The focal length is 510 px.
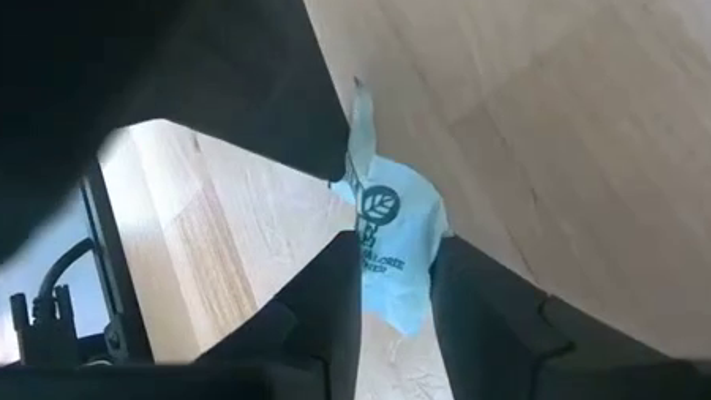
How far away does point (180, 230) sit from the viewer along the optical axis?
204mm

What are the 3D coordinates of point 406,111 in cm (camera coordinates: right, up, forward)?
(1.2, 2.1, 12.1)

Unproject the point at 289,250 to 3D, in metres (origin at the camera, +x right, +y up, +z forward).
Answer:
(-0.020, -0.015, 0.156)

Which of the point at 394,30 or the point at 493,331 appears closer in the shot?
the point at 493,331

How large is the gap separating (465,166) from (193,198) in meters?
0.120

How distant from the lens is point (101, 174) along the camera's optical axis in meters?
0.258

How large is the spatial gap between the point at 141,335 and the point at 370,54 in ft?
0.584

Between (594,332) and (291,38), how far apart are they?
7.7 centimetres

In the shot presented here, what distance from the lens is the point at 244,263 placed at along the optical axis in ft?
0.571

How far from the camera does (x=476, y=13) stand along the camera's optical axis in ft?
0.346

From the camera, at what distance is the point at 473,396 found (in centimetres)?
8.5

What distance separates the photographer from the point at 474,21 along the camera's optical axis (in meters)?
0.106

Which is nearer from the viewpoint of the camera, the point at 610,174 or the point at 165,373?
the point at 165,373

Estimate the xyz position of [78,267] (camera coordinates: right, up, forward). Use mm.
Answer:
(-141, -34, 260)

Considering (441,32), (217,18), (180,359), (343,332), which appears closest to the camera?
(343,332)

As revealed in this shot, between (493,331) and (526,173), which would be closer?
(493,331)

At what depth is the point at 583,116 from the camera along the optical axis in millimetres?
92

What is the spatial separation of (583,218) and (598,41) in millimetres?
32

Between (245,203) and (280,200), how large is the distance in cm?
1.9

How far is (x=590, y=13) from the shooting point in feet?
0.294

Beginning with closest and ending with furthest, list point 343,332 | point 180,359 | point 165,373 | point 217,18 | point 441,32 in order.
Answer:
point 165,373, point 343,332, point 217,18, point 441,32, point 180,359

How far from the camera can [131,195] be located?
23.4 centimetres

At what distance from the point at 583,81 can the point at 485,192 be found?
1.15 inches
